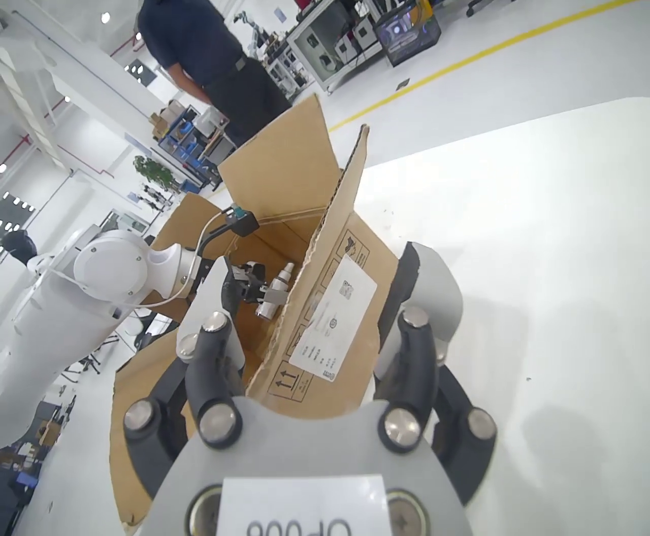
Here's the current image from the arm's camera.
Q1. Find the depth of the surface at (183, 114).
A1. 470.6 cm

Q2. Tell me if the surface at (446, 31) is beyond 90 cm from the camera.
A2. yep

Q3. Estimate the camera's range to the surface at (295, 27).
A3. 279.8 cm

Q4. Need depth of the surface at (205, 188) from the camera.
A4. 577.0 cm

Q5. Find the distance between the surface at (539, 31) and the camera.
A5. 126.5 cm

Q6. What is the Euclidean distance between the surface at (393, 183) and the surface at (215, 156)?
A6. 535.3 cm

